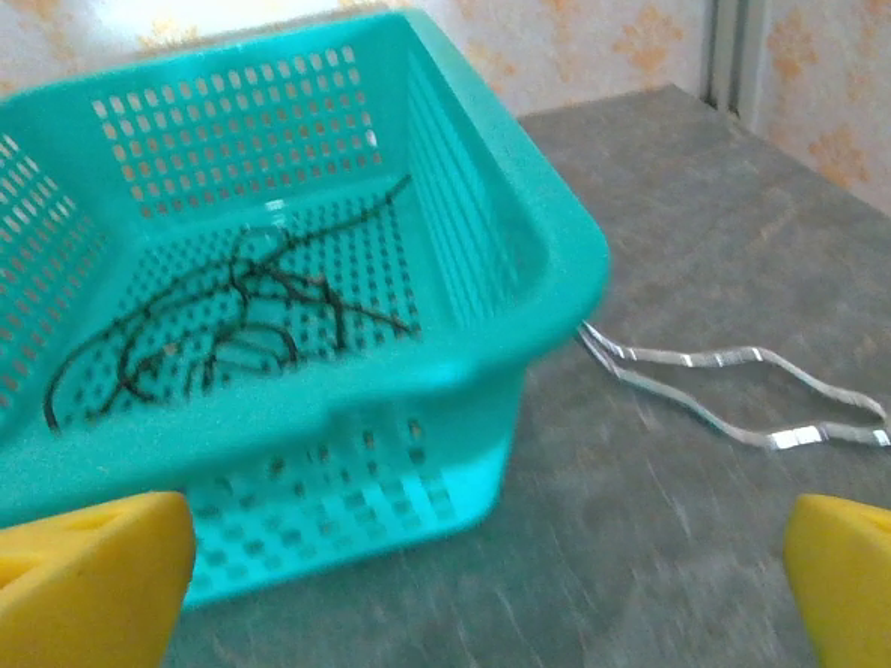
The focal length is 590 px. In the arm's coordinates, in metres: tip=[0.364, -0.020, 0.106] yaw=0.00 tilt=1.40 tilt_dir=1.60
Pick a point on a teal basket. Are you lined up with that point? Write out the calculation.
Teal basket: at (512, 262)
Spot straight below the gripper: below the image
Error right in the image ≈ 0.006 m
Error up in the image ≈ 0.081 m
Image right, in the arm's axes = (cos(yaw), sin(yaw)) = (cos(0.00), sin(0.00)) = (1.000, 0.000)
Image up, in the arm's axes = (-sin(yaw), cos(yaw)) = (0.000, 1.000)
Move = error right × image right + error up × image up = 0.006 × (1.000, 0.000) + 0.081 × (0.000, 1.000) = (0.006, 0.081) m
Target = tip + move = (0.364, -0.020) + (0.006, 0.081) = (0.370, 0.061) m
Length of the move = √(0.006² + 0.081²) = 0.081 m
Lined up (within 0.02 m)? 0.081 ≥ 0.02, so no
